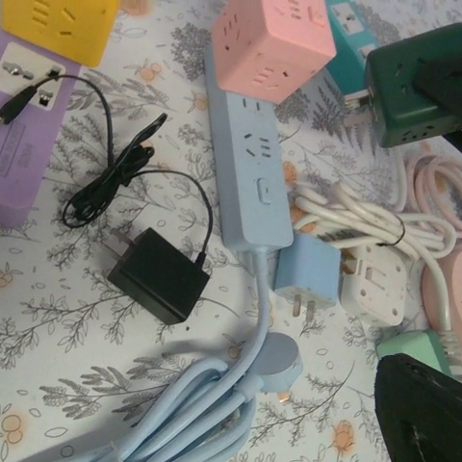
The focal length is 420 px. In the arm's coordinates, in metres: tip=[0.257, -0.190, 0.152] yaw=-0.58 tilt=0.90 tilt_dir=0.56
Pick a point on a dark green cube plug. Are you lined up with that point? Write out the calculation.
Dark green cube plug: at (410, 119)
Where the gripper would land if it went straight down: (47, 383)
Gap right in the picture ≈ 0.188 m
Gap up in the picture ≈ 0.154 m
Picture right, in the arm's axes = (cos(yaw), sin(yaw)) = (cos(-0.58), sin(-0.58)) = (0.836, -0.548)
Picture up, in the arm's axes = (-sin(yaw), cos(yaw)) = (0.548, 0.836)
Move = gap right × picture right + gap up × picture up = 0.188 × (0.836, -0.548) + 0.154 × (0.548, 0.836) = (0.242, 0.026) m
Goal = tip + move = (0.257, -0.190) + (0.242, 0.026) = (0.499, -0.164) m
Length of the move = √(0.242² + 0.026²) = 0.243 m
Lined up (within 0.02 m)? 0.243 ≥ 0.02, so no
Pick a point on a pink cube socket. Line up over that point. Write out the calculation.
Pink cube socket: at (271, 36)
Where the gripper would land if it went straight down: (47, 383)
Gap right in the picture ≈ 0.098 m
Gap up in the picture ≈ 0.199 m
Picture right, in the arm's axes = (cos(yaw), sin(yaw)) = (cos(-0.58), sin(-0.58)) = (0.836, -0.548)
Picture up, in the arm's axes = (-sin(yaw), cos(yaw)) = (0.548, 0.836)
Move = gap right × picture right + gap up × picture up = 0.098 × (0.836, -0.548) + 0.199 × (0.548, 0.836) = (0.191, 0.113) m
Goal = tip + move = (0.257, -0.190) + (0.191, 0.113) = (0.448, -0.077) m
Length of the move = √(0.191² + 0.113²) = 0.222 m
Lined up before moving (within 0.02 m)? 0.222 ≥ 0.02, so no
